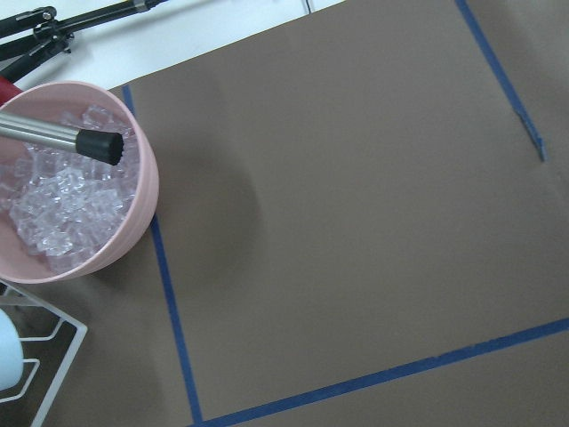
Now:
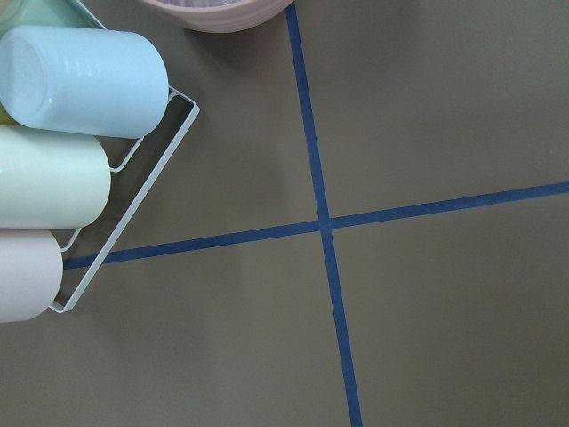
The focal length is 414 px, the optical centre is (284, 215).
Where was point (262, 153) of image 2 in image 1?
[141, 363]
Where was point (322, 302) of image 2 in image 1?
out of view
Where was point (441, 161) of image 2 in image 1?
[297, 353]
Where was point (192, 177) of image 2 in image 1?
[83, 393]
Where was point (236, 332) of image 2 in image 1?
out of view
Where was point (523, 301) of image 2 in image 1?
out of view
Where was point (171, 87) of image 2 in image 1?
[59, 315]
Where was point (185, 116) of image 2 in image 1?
[74, 338]
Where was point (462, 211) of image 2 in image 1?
[322, 402]
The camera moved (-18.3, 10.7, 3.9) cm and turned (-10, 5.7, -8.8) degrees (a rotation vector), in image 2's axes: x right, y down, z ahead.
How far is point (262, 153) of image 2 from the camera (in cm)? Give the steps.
Same point in image 1: (141, 363)
Lens distortion: small
Corrected for the turn = (141, 363) rotated by (10, -5.7, 8.8) degrees = (84, 264)
Shift in x = 84 - 262 = -178 px
Pixels from centre = 84 - 284 = -200 px
Depth = (focal length · move right - pixels from centre · move ahead) / shift = (414 · (-18.3) - (-200) · 3.9) / (-178) = (-7576.2 - (-780)) / (-178) = -6796.2 / (-178) = 38.2 cm
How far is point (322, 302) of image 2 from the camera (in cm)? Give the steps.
Same point in image 1: out of view, so can't triangulate
Depth ≈ 36.9 cm
